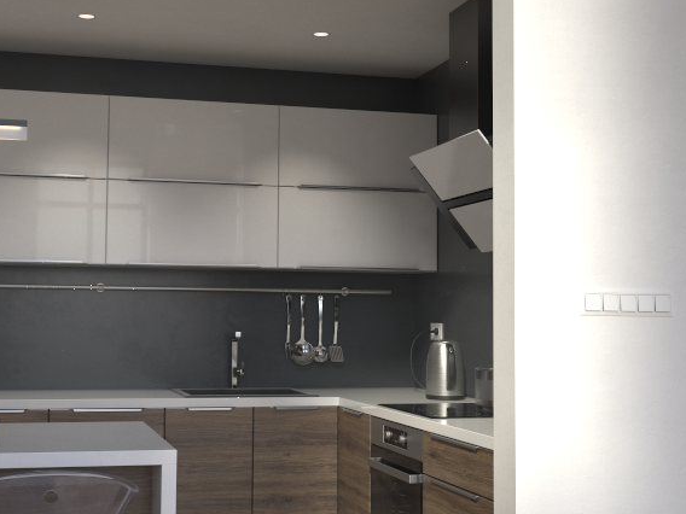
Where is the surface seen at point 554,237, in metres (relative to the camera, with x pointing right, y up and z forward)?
(0.64, 0.06, 3.29)

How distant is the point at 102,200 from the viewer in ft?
16.2

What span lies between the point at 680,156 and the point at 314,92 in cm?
254

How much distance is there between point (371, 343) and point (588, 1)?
8.70ft

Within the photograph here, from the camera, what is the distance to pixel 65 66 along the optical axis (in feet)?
17.2

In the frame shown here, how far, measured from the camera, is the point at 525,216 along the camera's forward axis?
10.7ft

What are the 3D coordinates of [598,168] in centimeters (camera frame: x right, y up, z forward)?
(79, 27, 335)

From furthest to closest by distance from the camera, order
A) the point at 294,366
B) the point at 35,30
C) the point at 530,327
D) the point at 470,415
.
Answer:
the point at 294,366, the point at 35,30, the point at 470,415, the point at 530,327

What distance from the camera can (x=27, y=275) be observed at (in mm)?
5127

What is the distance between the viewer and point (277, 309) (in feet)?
18.0

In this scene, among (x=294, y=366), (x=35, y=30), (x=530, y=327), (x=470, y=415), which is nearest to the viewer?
(x=530, y=327)

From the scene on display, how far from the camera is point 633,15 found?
341 cm

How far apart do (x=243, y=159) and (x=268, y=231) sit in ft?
1.20

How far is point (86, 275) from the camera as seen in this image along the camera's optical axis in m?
5.21

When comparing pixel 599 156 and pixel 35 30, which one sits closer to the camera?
pixel 599 156

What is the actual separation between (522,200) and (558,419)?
665mm

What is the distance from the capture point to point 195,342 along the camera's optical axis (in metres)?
5.35

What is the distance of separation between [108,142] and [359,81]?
4.72ft

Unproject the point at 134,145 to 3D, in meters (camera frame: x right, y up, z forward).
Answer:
(-0.98, 0.53, 4.99)

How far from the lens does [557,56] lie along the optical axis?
10.9ft

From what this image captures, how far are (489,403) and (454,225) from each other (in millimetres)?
965

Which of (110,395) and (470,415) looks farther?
(110,395)
